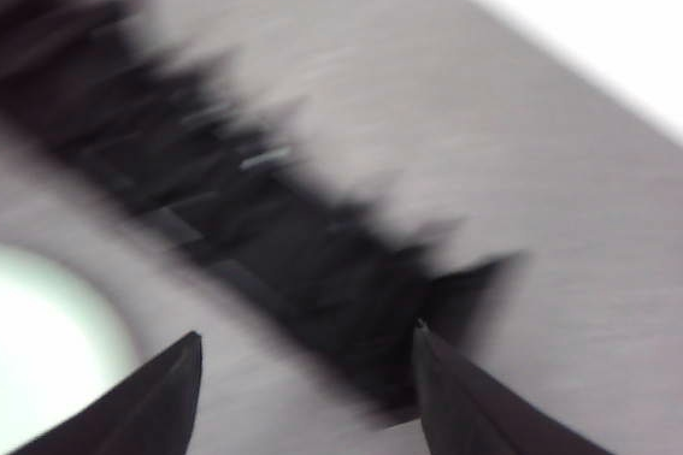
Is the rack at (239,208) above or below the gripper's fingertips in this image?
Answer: Above.
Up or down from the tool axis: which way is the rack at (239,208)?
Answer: Down.
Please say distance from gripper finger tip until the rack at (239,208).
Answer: 10.6 inches.
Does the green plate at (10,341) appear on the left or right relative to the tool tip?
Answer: Left.
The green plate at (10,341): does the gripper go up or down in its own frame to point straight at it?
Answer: Down.
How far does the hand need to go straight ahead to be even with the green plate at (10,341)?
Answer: 6.8 inches.
